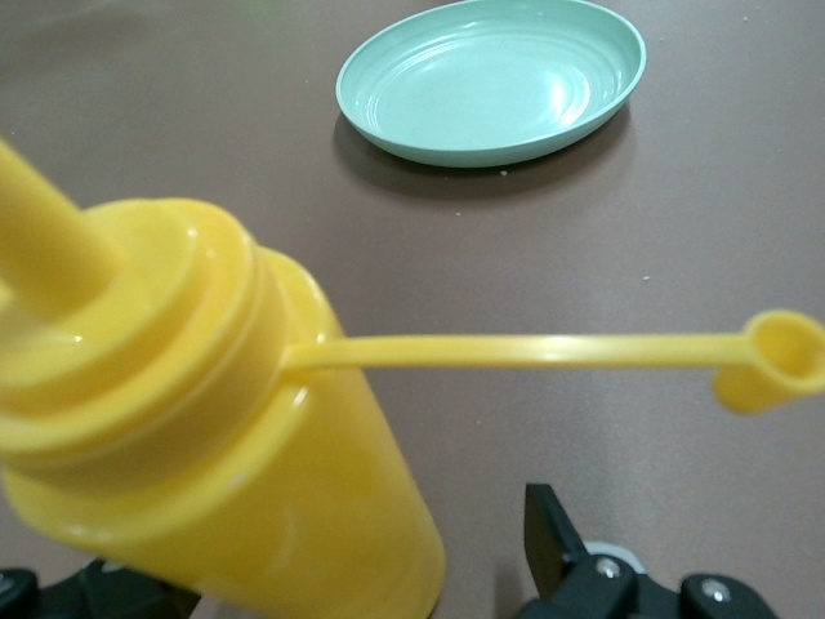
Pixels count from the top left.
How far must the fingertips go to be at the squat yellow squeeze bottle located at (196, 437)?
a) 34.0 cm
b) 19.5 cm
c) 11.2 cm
c)
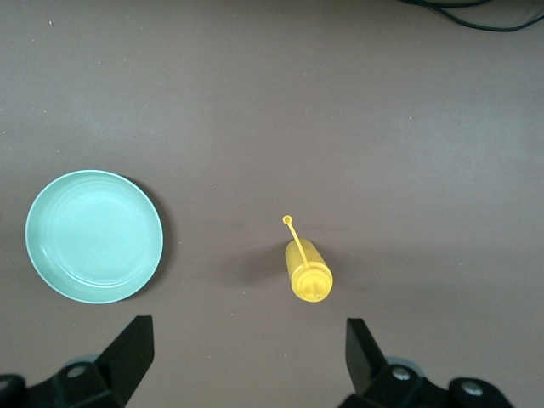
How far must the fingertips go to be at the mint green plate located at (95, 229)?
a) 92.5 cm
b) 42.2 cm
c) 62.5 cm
b)
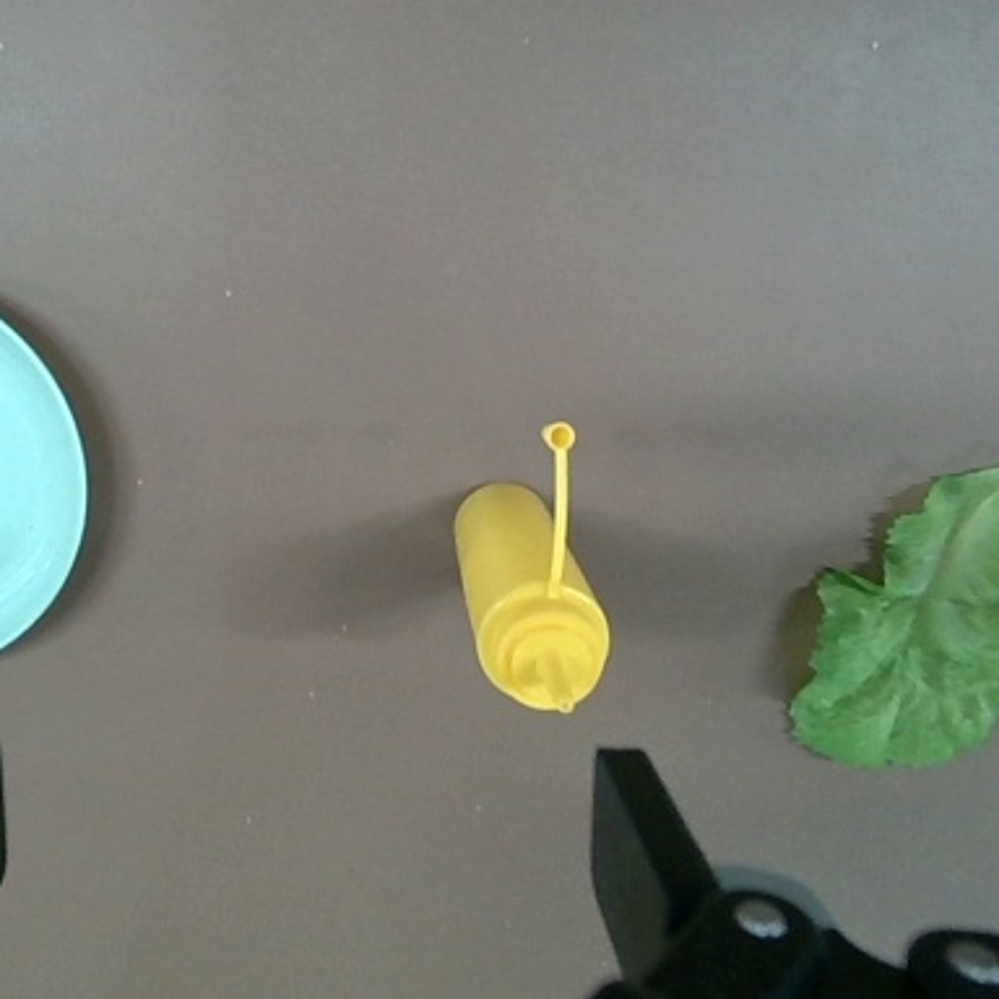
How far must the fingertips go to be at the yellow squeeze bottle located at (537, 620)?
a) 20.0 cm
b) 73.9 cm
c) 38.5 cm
a)
